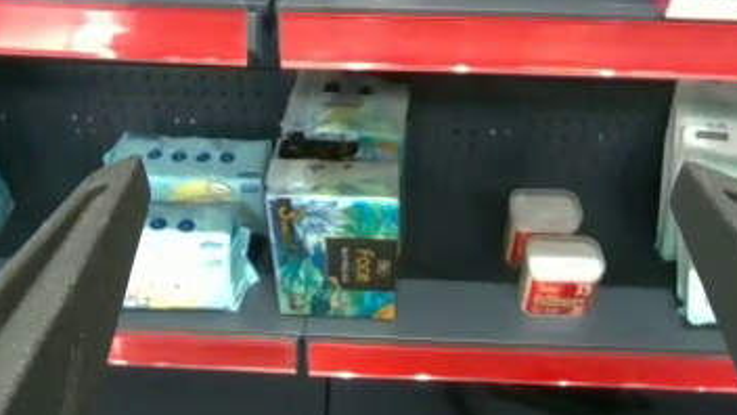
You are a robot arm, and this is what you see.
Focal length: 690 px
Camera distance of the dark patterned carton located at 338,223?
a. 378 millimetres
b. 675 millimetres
b. 675 millimetres
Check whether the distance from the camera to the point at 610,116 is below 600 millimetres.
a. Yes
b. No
b. No
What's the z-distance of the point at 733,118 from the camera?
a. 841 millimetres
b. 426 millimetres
a. 841 millimetres
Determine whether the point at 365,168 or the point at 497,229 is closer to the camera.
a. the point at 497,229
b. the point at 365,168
b. the point at 365,168
